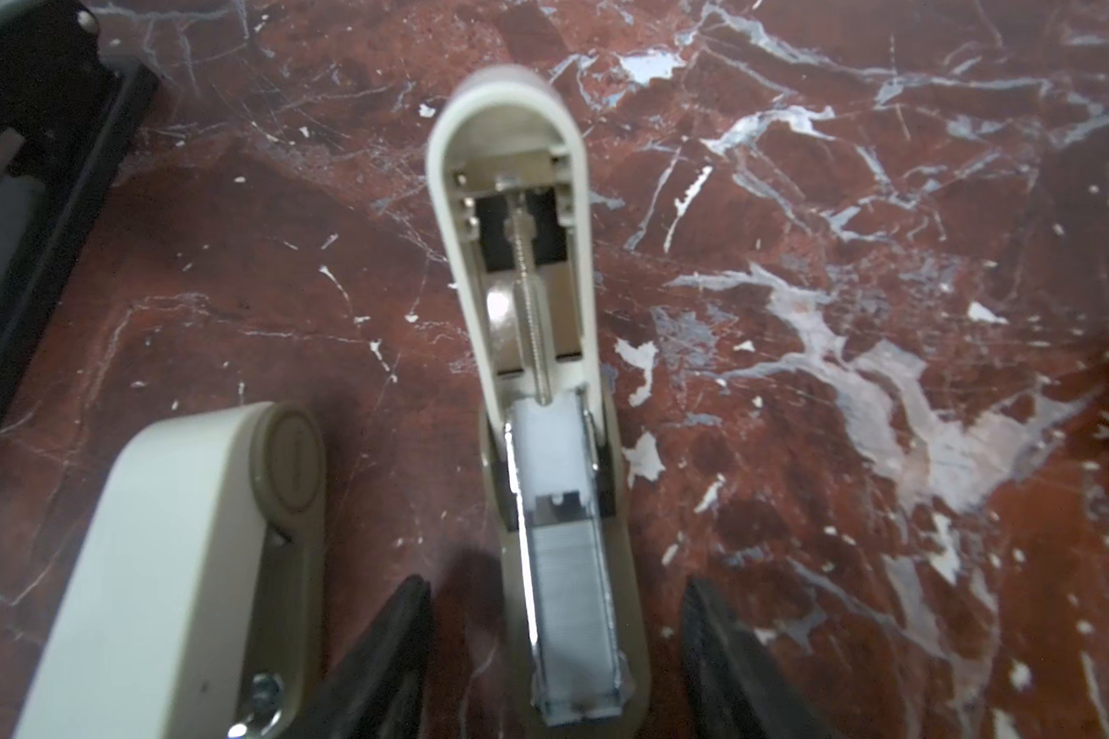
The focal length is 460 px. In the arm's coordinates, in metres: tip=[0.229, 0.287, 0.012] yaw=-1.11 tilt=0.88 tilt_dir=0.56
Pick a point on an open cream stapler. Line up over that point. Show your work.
Open cream stapler: pixel (506, 94)
Spot straight below the gripper: (544, 597)
Offset right in the image ≈ 0.003 m
Offset up in the image ≈ 0.058 m
Image right, in the arm's axes = (cos(yaw), sin(yaw)) = (cos(-1.11), sin(-1.11)) = (0.445, -0.896)
Image up, in the arm's axes = (-sin(yaw), cos(yaw)) = (0.896, 0.445)
Move = offset right * image right + offset up * image up = 0.003 * (0.445, -0.896) + 0.058 * (0.896, 0.445) = (0.053, 0.023) m
New position = tip + move = (0.229, 0.287) + (0.053, 0.023) = (0.282, 0.310) m
Distance to move = sqrt(0.053^2 + 0.023^2) = 0.058 m
Lined up to begin with (within 0.02 m)? 0.058 >= 0.02, so no
